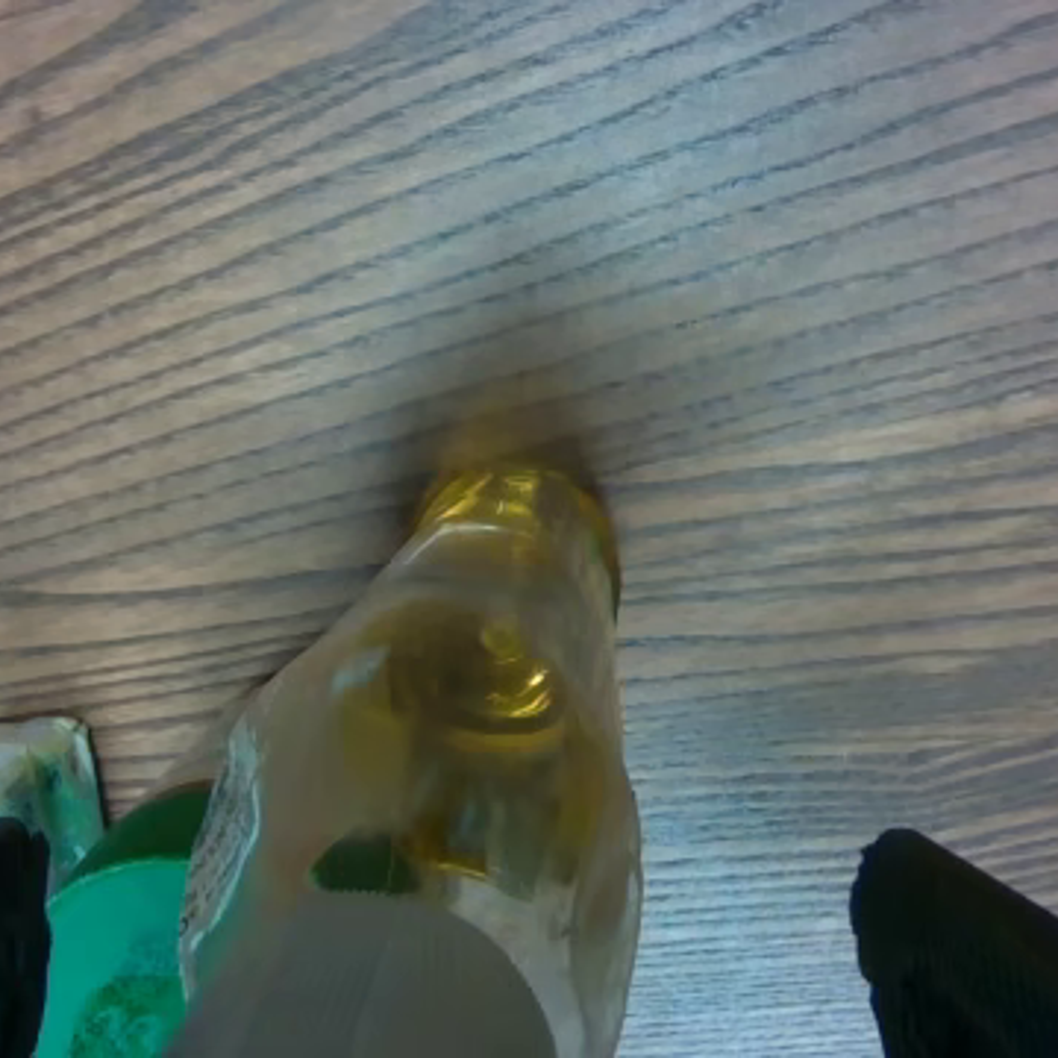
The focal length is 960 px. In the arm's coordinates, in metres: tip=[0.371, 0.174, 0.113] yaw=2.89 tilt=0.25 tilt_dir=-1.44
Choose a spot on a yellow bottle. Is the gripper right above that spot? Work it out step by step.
Yellow bottle: pixel (421, 783)
Spot straight below the gripper: (530, 580)
Offset right in the picture ≈ -0.004 m
Offset up in the picture ≈ 0.015 m (measured parallel to the ground, though from here the point appears below the landing spot)
Picture right, in the arm's axes = (cos(yaw), sin(yaw)) = (cos(2.89), sin(2.89)) = (-0.969, 0.249)
Picture up, in the arm's axes = (-sin(yaw), cos(yaw)) = (-0.249, -0.969)
Move = offset right × picture right + offset up × picture up = -0.004 × (-0.969, 0.249) + 0.015 × (-0.249, -0.969) = (0.000, -0.016) m
New position = tip + move = (0.371, 0.174) + (0.000, -0.016) = (0.371, 0.158) m
Distance to move = √(0.000² + (-0.016)²) = 0.016 m
Lined up (within 0.02 m)? 0.016 < 0.02, so yes
